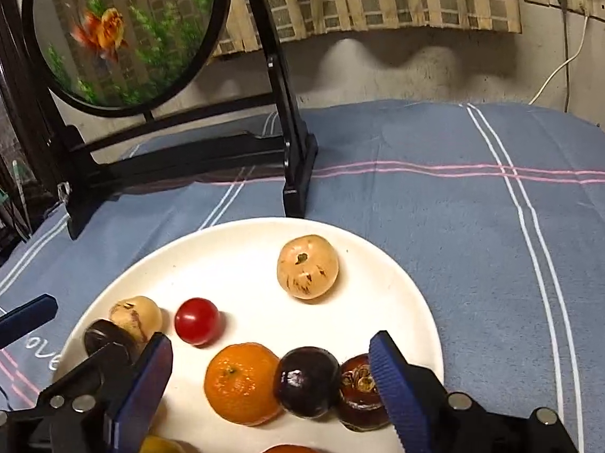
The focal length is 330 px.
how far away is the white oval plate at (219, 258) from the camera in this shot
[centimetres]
The depth is 26.9cm.
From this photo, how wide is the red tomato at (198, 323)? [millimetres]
That'd be about 32mm.
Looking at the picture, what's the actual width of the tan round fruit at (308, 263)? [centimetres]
Roughly 4.1cm.
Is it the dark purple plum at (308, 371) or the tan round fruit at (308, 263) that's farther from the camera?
The tan round fruit is further away.
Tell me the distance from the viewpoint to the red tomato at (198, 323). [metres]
Somewhere near 0.209m.
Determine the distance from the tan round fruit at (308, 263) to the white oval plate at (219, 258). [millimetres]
The distance is about 88mm.
